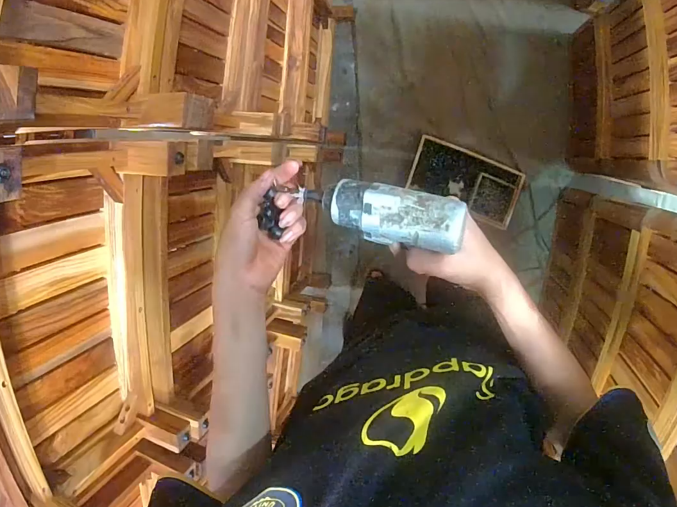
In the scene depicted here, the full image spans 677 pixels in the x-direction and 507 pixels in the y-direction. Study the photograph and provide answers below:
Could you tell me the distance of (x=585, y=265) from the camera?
91.9cm

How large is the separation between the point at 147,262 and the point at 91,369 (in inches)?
7.63

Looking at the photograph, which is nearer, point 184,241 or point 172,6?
point 172,6

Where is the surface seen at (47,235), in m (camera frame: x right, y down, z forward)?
(-0.355, -0.022, 0.387)

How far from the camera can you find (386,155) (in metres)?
1.26

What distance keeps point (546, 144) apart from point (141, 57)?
3.770 ft

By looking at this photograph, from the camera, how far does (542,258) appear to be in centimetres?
122.3

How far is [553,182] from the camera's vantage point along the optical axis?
1.13 meters

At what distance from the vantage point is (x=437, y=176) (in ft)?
4.04

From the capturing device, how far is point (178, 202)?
66.7 centimetres

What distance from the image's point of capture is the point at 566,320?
0.99 metres

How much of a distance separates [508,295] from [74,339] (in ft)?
1.80

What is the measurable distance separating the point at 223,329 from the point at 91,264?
0.27 metres

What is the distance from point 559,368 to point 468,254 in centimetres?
16.6

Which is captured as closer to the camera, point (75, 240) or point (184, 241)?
point (75, 240)

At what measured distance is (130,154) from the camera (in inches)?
17.89

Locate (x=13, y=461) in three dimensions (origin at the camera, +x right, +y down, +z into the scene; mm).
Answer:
(-393, 269, 310)

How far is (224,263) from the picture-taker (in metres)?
0.37

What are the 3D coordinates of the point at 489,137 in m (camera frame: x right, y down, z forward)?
(0.489, -0.363, 1.153)

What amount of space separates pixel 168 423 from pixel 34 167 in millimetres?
467
